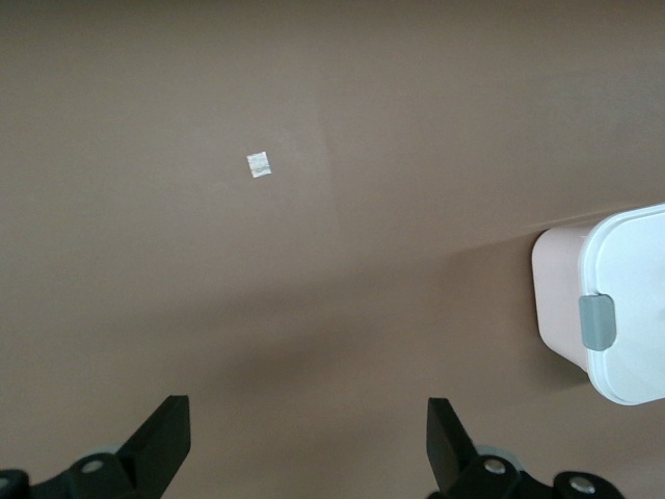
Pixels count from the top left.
**What's the straight distance from the point at (276,333) over to the small paper scrap at pixel (259,164) (meters)? Roughly is fine.**
around 0.23 m

